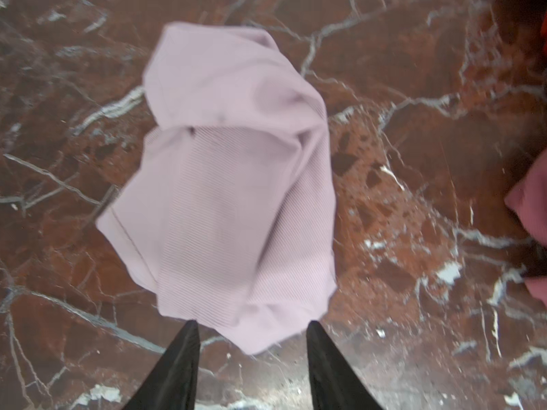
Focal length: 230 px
### Report the point-to-point distance between the cloth at (234, 178) and the spot at pixel (246, 13). Measure in millimeters.
205 millimeters

### Report the point-to-point distance between the spot at pixel (384, 53) and the spot at pixel (151, 330). Measure in millimeters.
350 millimeters

### Report the point-to-point distance between the spot at pixel (157, 343) and the spot at pixel (54, 250). Measure in millimeters.
149 millimeters

### Report the point-to-point distance between the spot at pixel (50, 137) and the spot at pixel (161, 293). Measure in millimeters.
242 millimeters

